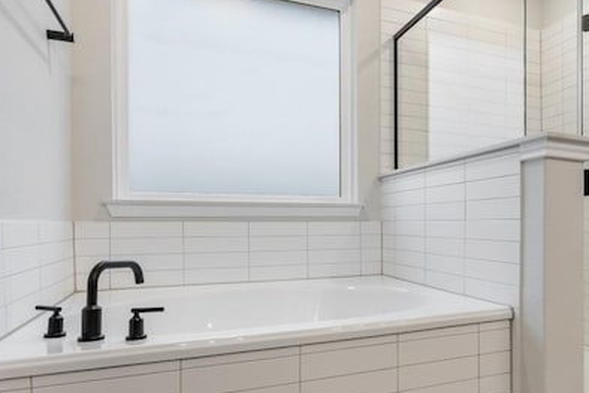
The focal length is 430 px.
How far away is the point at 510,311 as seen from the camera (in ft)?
4.41

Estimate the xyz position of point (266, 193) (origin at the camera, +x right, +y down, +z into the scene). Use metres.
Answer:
(-0.13, -0.01, 2.36)

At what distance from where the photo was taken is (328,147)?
8.11 feet

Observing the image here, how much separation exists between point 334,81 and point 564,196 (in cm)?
154

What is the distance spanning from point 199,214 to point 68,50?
900mm

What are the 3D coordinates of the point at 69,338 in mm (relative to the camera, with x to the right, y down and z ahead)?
(-590, 386, 1235)

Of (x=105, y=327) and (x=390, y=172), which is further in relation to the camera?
(x=390, y=172)

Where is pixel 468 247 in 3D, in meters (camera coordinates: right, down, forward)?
(0.71, 0.21, 1.63)

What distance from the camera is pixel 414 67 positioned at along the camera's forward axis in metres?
2.44

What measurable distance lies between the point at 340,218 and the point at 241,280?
0.62 meters

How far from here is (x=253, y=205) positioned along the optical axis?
226 cm

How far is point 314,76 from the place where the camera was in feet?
8.11

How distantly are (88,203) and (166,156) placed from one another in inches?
16.1

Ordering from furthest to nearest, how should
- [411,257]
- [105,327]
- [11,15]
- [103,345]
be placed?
1. [411,257]
2. [105,327]
3. [11,15]
4. [103,345]

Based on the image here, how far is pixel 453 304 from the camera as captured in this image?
4.81 ft

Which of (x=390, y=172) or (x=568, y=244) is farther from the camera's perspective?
(x=390, y=172)

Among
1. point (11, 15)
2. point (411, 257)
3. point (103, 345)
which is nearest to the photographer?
point (103, 345)

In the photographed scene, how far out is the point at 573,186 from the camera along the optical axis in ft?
4.16

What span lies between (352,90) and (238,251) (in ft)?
3.62

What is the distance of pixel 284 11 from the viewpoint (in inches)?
96.1

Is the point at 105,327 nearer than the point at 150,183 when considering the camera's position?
Yes

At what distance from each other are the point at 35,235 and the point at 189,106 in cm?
98

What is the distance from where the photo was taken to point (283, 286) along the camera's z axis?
2.17m
